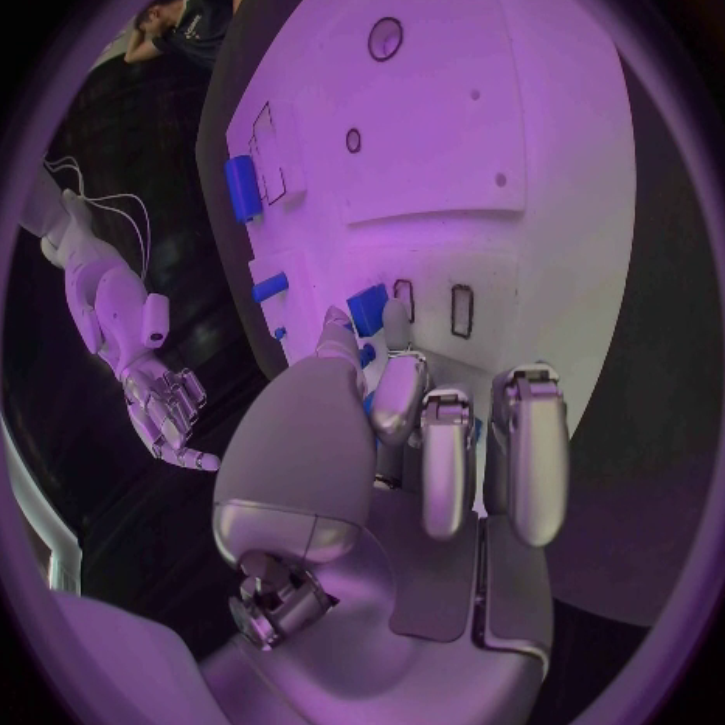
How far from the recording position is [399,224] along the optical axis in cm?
11.6

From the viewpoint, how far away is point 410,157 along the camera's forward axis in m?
0.086

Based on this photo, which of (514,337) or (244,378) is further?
(244,378)

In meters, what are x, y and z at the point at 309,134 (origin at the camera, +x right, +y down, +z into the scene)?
(-0.040, -0.138, 0.121)

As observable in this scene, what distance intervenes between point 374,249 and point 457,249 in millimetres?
56

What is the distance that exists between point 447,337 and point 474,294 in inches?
1.12

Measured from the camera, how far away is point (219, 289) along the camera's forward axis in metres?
1.036

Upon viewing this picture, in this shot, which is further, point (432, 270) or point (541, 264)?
point (432, 270)

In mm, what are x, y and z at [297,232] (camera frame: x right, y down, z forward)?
(-66, -105, 192)

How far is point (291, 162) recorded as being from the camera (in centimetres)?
13.6

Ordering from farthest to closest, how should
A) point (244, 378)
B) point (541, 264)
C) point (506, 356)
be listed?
1. point (244, 378)
2. point (506, 356)
3. point (541, 264)

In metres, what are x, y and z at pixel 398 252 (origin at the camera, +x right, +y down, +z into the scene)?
(0.021, -0.053, 0.120)

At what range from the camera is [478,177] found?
2.75 inches

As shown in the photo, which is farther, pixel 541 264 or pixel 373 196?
pixel 373 196

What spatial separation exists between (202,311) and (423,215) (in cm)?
132.3

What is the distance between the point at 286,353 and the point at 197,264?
103.8 centimetres

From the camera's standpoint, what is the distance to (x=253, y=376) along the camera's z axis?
1244 mm

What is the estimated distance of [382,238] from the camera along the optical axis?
12.9 centimetres

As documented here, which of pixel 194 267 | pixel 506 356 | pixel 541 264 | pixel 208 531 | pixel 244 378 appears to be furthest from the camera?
pixel 244 378

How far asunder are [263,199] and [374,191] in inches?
6.84

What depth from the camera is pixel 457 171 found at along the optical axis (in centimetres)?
7.5

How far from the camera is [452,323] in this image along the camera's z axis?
11.3 cm

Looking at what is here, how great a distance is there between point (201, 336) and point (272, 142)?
127.0 centimetres
